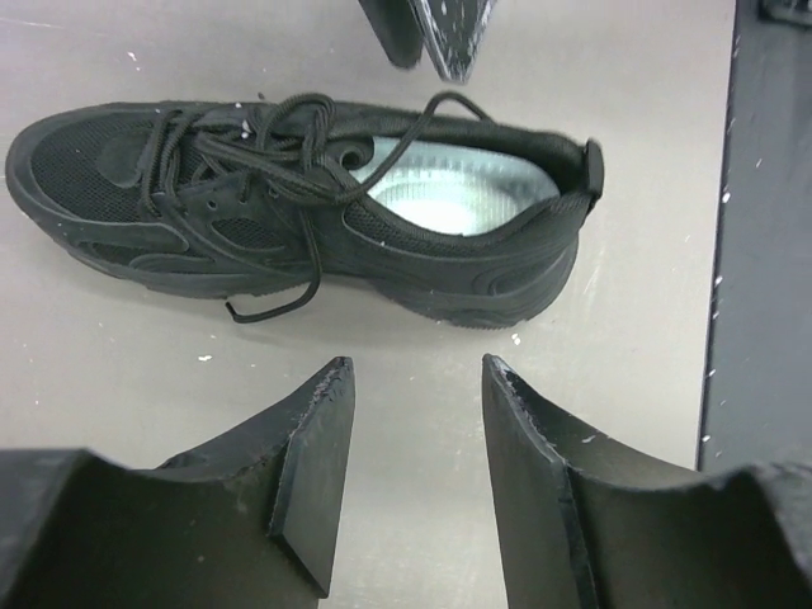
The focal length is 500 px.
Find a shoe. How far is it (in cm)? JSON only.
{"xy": [196, 199], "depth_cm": 19.9}
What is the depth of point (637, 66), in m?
0.319
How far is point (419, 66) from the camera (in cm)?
31.1
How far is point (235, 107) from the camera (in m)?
0.210
